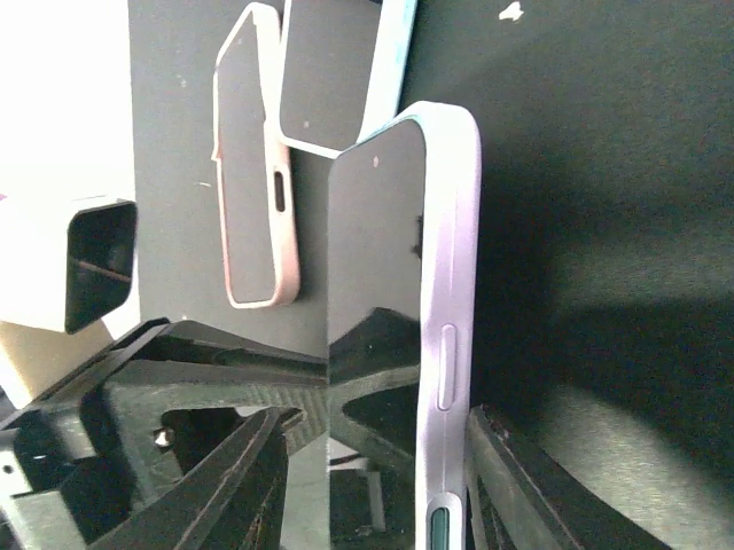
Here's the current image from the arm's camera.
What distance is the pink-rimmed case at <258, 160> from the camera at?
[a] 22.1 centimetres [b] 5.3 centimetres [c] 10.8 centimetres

[a] 22.1 centimetres

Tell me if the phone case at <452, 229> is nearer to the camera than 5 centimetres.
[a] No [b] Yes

[a] No

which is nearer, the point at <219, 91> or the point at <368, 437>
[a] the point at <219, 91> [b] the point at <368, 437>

[b] the point at <368, 437>

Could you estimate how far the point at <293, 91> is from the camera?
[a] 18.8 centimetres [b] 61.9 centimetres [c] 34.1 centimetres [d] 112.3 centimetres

[a] 18.8 centimetres

